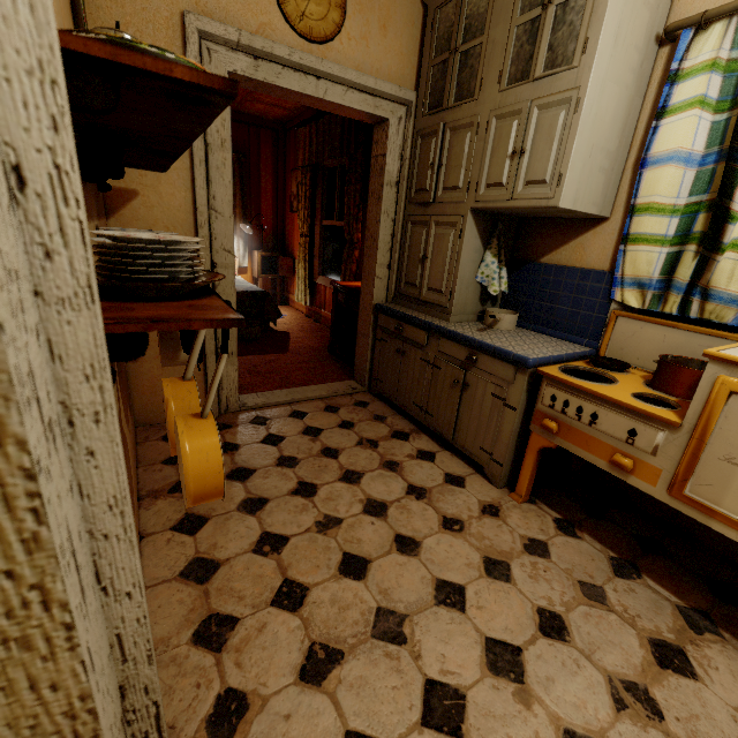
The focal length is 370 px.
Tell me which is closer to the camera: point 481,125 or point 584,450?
point 584,450

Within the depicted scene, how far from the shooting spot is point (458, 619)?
4.57 feet

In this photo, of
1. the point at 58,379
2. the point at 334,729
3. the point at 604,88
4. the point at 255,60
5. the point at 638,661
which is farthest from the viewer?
the point at 255,60

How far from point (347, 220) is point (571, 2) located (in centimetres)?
286

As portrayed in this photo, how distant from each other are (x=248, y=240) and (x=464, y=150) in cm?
494

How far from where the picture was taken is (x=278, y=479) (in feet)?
6.80

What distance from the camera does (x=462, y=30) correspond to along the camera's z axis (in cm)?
222

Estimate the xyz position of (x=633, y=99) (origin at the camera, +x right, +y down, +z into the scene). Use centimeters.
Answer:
(133, -136, 186)

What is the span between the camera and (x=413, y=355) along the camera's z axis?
2713mm

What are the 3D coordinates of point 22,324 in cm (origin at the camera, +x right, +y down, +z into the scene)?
(-33, -4, 35)

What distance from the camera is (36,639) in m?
0.39

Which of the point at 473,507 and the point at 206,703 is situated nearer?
the point at 206,703

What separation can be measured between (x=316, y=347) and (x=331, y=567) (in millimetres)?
3141

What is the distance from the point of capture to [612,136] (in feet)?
6.14

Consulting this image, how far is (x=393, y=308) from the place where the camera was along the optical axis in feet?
9.43

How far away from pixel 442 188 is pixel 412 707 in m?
2.68

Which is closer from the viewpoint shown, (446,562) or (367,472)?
(446,562)

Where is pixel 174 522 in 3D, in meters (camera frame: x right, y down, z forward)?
(-0.90, 0.71, 1.71)

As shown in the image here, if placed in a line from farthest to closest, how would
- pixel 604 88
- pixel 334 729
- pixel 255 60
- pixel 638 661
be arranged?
1. pixel 255 60
2. pixel 604 88
3. pixel 638 661
4. pixel 334 729

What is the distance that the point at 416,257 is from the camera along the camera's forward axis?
9.14 feet

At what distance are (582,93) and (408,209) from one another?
1.32 metres

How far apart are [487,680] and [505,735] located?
0.46 feet

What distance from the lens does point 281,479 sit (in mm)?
2076
